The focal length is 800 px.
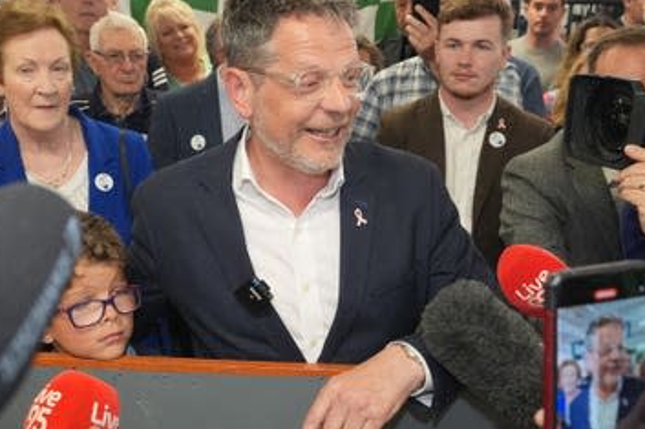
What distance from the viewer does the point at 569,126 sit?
1.64 meters

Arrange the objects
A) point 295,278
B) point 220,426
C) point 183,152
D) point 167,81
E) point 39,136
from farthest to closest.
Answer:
1. point 167,81
2. point 183,152
3. point 39,136
4. point 295,278
5. point 220,426

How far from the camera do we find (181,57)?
10.9 ft

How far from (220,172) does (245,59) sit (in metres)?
0.22

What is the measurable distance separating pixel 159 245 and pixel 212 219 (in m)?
0.12

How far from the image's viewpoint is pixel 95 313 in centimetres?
136

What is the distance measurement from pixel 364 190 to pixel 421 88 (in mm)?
1521

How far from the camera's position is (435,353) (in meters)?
1.15

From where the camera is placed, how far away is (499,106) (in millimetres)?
2503

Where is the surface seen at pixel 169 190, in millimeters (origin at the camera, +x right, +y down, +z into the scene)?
(-299, -46, 1535)

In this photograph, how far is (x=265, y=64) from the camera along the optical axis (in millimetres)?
1480

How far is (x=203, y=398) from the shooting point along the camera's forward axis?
1.24 meters

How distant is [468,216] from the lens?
2.45m

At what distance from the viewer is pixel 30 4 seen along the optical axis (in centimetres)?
214

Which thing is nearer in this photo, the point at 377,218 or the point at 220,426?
the point at 220,426

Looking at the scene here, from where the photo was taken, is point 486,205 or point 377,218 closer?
point 377,218

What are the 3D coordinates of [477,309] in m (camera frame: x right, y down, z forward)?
(0.22, 0.13, 1.12)

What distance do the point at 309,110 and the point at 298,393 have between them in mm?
515

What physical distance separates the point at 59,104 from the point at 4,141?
183 mm

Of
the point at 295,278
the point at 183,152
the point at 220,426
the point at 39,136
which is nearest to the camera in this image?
the point at 220,426

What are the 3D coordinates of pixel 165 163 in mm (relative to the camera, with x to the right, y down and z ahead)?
(-512, -166, 2572)

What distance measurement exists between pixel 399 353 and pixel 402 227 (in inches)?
13.3

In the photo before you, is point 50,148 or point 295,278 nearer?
point 295,278
